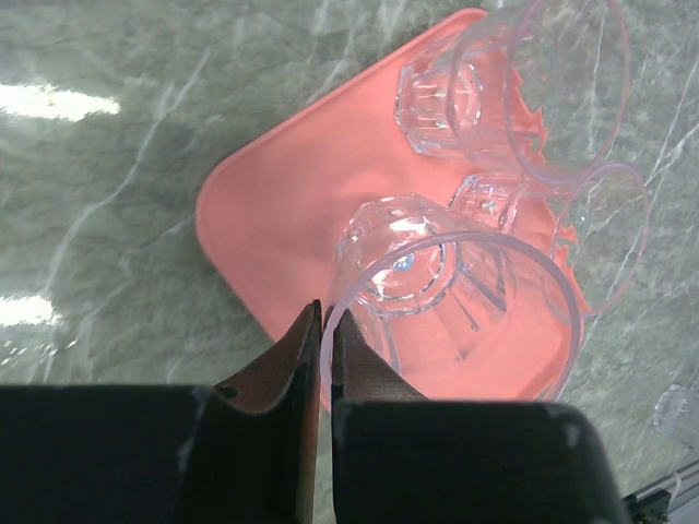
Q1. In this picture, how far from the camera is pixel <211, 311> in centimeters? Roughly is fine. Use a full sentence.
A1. The camera is separated from pixel <211, 311> by 23 centimetres.

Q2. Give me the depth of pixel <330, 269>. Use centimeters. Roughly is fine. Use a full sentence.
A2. The distance between the lens and pixel <330, 269> is 25 centimetres.

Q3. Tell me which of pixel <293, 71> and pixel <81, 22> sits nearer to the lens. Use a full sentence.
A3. Looking at pixel <293, 71> and pixel <81, 22>, what sits nearer the lens is pixel <81, 22>.

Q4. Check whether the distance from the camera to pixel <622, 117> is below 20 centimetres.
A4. No.

